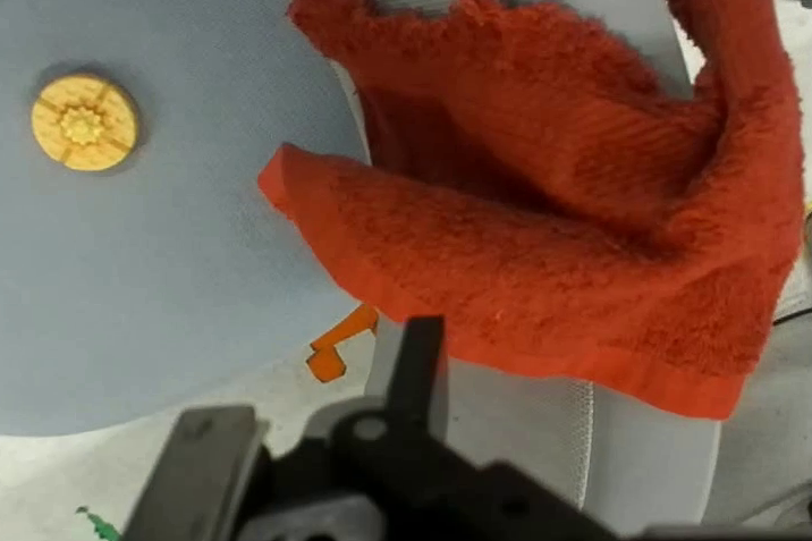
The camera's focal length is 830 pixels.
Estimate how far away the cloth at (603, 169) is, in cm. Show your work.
Physical span ≈ 16.0 cm
Endpoints: (319, 258), (798, 109)
Span in the image = √((798 - 319)² + (258 - 109)²) = 502 px
Depth = focal length · physical span / span in the image = 830 · 16.0 / 502 = 26.5 cm
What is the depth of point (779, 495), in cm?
138.6
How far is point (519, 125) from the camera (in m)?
0.26
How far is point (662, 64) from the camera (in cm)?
24.1
